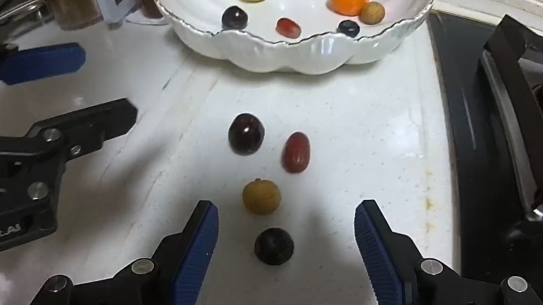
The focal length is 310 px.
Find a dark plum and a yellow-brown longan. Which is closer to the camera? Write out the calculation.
Dark plum: at (246, 133), depth: about 21.0 cm
Yellow-brown longan: at (260, 196), depth: about 17.9 cm
Depths: 17.9 < 21.0
Closer to the camera: yellow-brown longan
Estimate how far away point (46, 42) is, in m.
0.381
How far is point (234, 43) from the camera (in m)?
0.212
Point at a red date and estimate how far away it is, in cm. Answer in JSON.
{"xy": [295, 153], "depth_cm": 20.4}
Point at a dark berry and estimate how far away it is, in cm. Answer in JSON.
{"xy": [273, 246], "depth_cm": 16.2}
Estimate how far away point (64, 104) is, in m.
0.271
